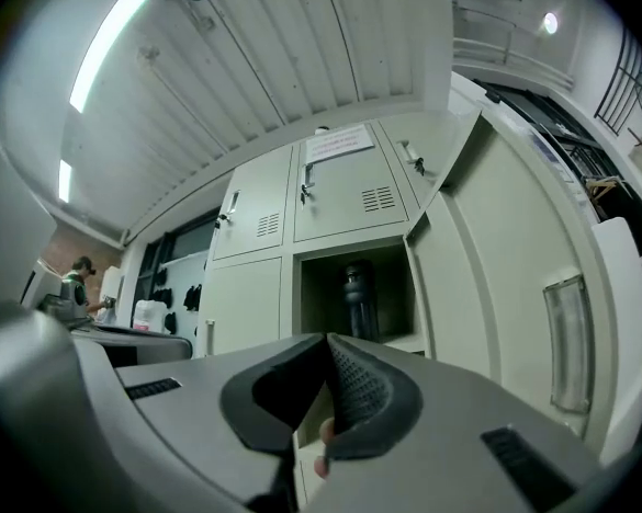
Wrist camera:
1. Which lies at the greater depth: the spot at x=430, y=352 or the spot at x=340, y=227?
A) the spot at x=340, y=227
B) the spot at x=430, y=352
A
2. Which lies at the greater depth: the spot at x=293, y=260 or the spot at x=209, y=168?
A) the spot at x=209, y=168
B) the spot at x=293, y=260
A
3. Which lies at the greater depth: the spot at x=310, y=268 or the spot at x=186, y=203?
A) the spot at x=310, y=268
B) the spot at x=186, y=203
B
4. What's the z-distance of the spot at x=201, y=179 from the camera?
A) 965 mm
B) 1766 mm
C) 3235 mm
B
5. Based on this photo, what's the distance between the spot at x=340, y=227 and the spot at x=201, y=179?
A) 2316 mm
B) 1333 mm
C) 767 mm
D) 4026 mm
A
6. Please determine how far apart the spot at x=293, y=260 and the spot at x=186, y=203 are.
A) 2523 mm
B) 1672 mm
C) 3807 mm
D) 5746 mm
A
